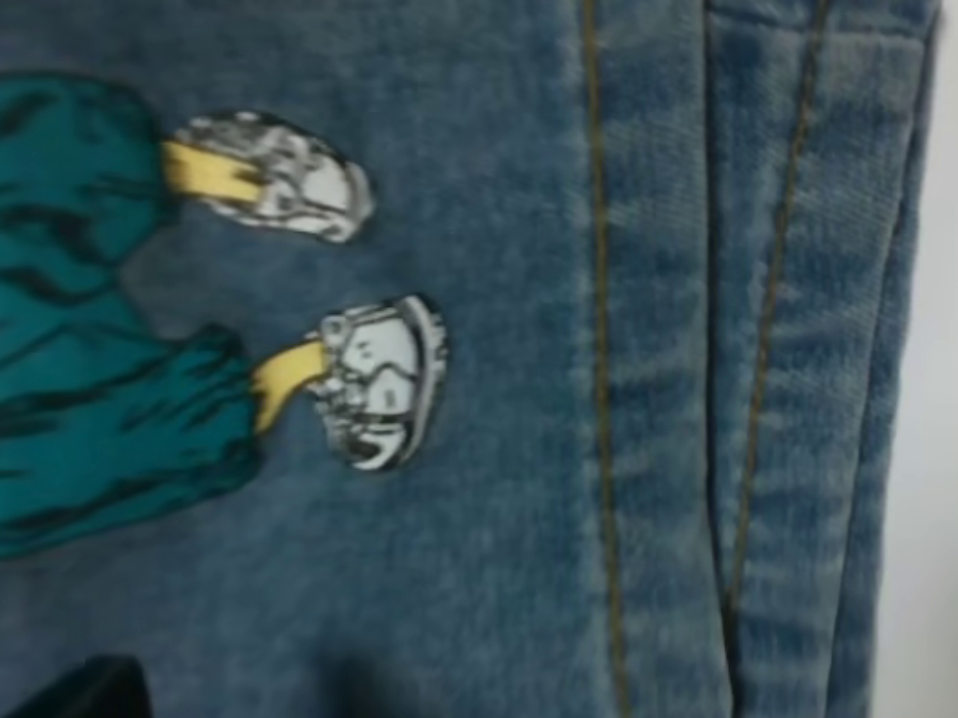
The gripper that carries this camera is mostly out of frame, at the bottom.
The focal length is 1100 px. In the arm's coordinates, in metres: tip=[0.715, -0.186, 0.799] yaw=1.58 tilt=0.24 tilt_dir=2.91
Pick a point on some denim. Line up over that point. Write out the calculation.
Denim: at (570, 641)
Going straight down, the gripper lands at: (542, 591)
Offset right in the image ≈ 0.004 m
Offset up in the image ≈ -0.008 m
Image right, in the arm's axes = (cos(yaw), sin(yaw)) = (cos(1.58), sin(1.58)) = (-0.009, 1.000)
Image up, in the arm's axes = (-sin(yaw), cos(yaw)) = (-1.000, -0.009)
Move = offset right · image right + offset up · image up = 0.004 · (-0.009, 1.000) + (-0.008) · (-1.000, -0.009) = (0.008, 0.004) m
Goal = tip + move = (0.715, -0.186) + (0.008, 0.004) = (0.723, -0.182) m
Length of the move = √(0.008² + 0.004²) = 0.009 m
Lined up before the move (within 0.02 m)? 0.009 < 0.02, so yes
